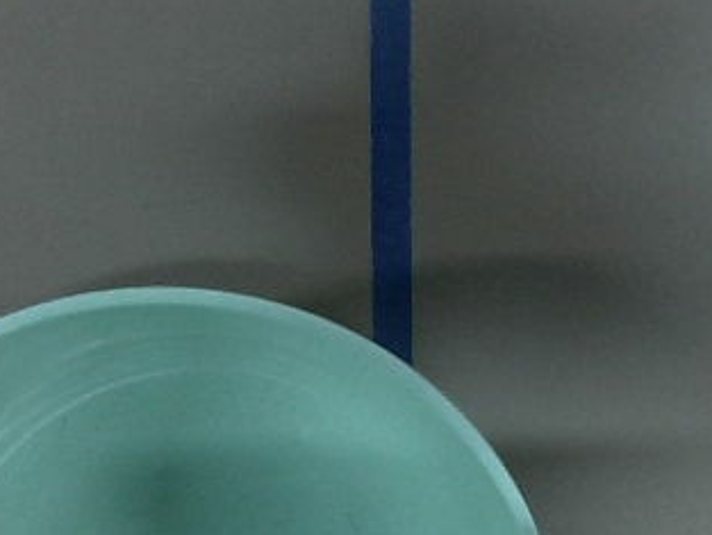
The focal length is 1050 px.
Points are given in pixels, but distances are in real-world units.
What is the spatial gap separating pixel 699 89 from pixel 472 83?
0.178 feet

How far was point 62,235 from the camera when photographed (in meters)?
0.258

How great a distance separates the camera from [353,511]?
0.248 meters

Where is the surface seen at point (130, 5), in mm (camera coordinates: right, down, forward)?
(-51, -60, 253)

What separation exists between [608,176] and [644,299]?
0.103 feet

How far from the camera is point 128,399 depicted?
0.242 meters

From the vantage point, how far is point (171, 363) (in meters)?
0.238

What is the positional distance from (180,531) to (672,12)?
16.9 cm

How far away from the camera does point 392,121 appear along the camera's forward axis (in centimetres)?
25.1

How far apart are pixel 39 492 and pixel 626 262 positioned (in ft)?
0.485

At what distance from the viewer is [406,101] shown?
25.1 centimetres

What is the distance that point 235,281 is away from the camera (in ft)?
0.847

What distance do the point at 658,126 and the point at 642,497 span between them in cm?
9.2

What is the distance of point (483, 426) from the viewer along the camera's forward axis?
10.20 inches

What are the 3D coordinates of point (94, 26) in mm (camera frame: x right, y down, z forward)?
(-60, -55, 254)

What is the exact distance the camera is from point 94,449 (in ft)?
0.805

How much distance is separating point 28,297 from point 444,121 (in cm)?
10.8

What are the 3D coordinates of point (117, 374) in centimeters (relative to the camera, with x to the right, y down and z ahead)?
(-5.2, 2.4, 23.6)
